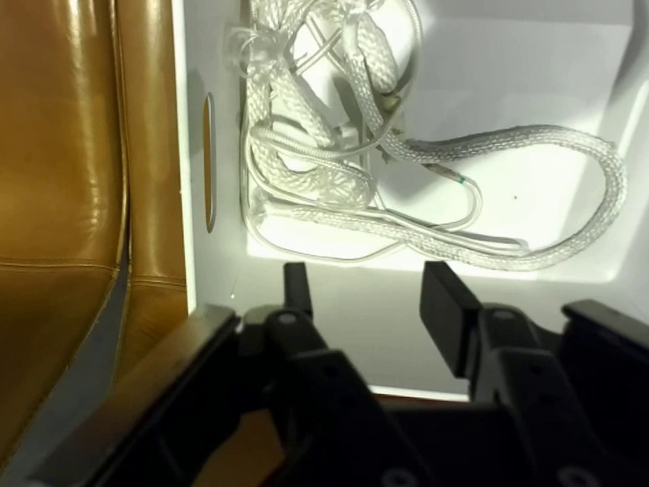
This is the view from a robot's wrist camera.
> Depth of the point at (441,74) from the viewer? No need to be exact. Tell me briefly.
About 403 mm.
> Depth of the point at (249,149) from the viewer? No need to be exact. Tell me briefly.
About 423 mm.
> Depth of the point at (465,266) from the viewer? No need to be exact. Tell me briefly.
About 480 mm.
> Depth of the point at (38,59) from the viewer? No need to be exact. Tell me briefly.
About 387 mm.
> Depth of the point at (103,329) from the viewer? No need to be exact. Tell me briefly.
About 437 mm.
> Depth of the point at (481,109) from the viewer? No need to be exact. Tell me briefly.
About 416 mm.
> how far between the point at (31,95) and the point at (465,266)
No need to be exact. Tell me briefly.
414 mm or so.
> I want to know how far the point at (31,95) is from the camera. No need to be exact. Tell me briefly.
399 mm from the camera.
